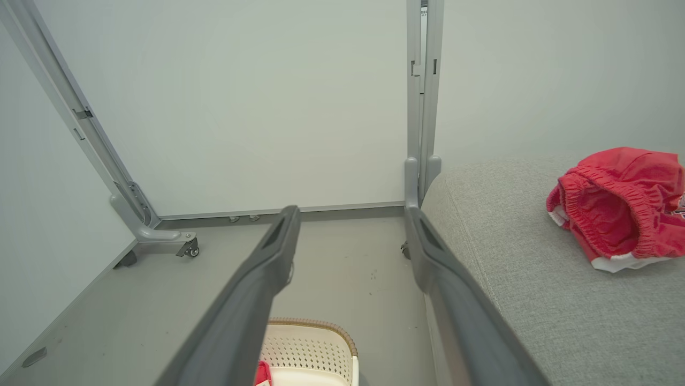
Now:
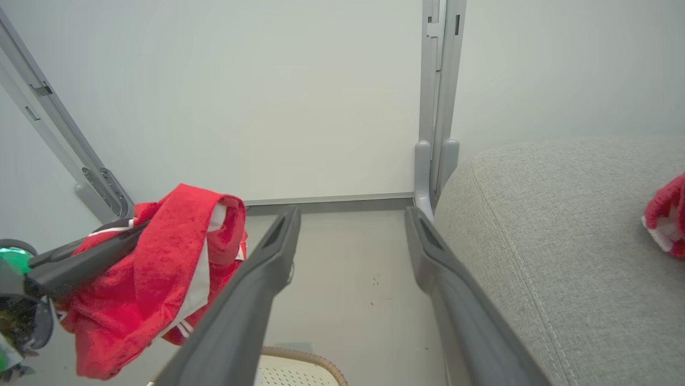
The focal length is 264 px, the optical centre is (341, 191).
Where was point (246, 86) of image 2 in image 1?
[264, 112]
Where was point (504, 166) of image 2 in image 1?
[467, 176]
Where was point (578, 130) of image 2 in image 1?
[539, 147]
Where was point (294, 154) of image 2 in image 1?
[302, 169]
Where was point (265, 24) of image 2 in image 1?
[281, 64]
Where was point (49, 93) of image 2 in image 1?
[89, 116]
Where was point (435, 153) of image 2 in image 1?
[421, 168]
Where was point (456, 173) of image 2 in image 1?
[434, 182]
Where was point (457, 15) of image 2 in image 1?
[434, 59]
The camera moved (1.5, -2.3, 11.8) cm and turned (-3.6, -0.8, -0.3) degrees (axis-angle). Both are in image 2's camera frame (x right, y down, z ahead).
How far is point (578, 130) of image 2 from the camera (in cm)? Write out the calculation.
In image 1: (539, 147)
Lens distortion: too large to triangulate
Depth by eye ≈ 60.7 cm
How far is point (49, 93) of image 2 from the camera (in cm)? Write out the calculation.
In image 1: (89, 116)
Lens distortion: too large to triangulate
Depth by eye ≈ 66.7 cm
